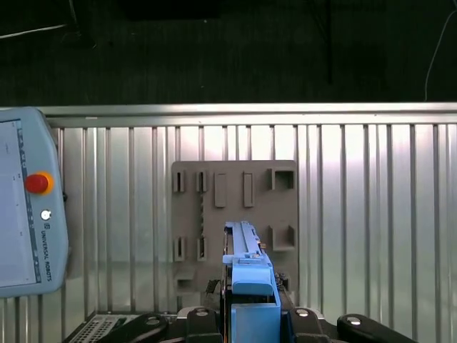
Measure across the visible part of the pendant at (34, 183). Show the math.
Physical size ≈ 29.1 cm
Edge pixels: (34, 107), (34, 294)
Apparent size = 294 − 107 = 187 px
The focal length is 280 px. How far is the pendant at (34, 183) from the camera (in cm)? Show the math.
Distance from the camera = focal length × physical size / apparent size = 280 × 29.1 / 187 = 43.6 cm
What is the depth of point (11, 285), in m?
0.442
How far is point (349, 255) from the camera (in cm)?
47.2
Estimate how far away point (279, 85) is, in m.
1.288
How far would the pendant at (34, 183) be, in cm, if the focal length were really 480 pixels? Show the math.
Distance from the camera = focal length × physical size / apparent size = 480 × 29.1 / 187 = 74.7 cm
